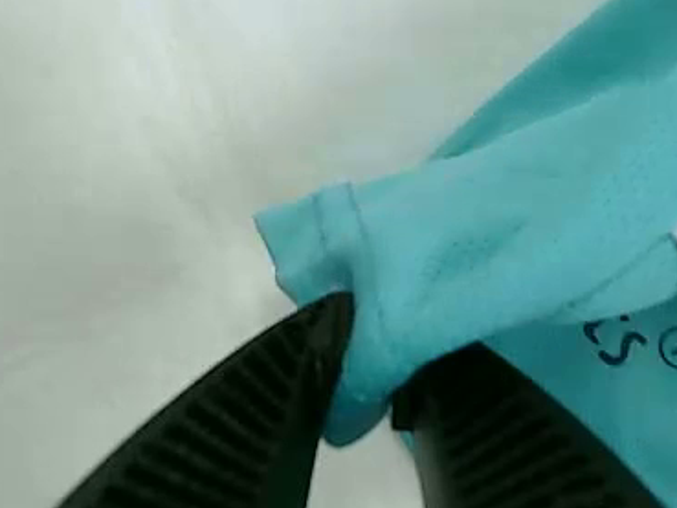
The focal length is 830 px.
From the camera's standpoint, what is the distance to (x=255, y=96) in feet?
0.800

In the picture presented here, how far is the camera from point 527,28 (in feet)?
0.718

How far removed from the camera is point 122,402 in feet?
0.882

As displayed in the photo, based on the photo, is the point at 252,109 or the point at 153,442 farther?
the point at 252,109

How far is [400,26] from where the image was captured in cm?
22.9

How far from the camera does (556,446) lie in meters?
0.098

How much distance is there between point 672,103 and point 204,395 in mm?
77

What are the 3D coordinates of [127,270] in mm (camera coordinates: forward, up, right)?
(263, -5, -64)

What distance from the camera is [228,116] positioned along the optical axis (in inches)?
9.73

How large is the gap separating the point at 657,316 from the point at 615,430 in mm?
32

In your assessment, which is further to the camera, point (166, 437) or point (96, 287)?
point (96, 287)

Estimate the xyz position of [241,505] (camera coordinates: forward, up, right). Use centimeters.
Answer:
(9.2, -2.7, -1.0)

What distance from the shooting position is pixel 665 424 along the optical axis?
21.4 centimetres

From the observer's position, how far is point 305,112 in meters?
0.240

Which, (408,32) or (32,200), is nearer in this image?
(408,32)

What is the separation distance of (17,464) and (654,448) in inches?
7.79

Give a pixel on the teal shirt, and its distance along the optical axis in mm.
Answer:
(654, 224), 117 mm

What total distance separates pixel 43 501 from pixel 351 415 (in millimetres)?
191
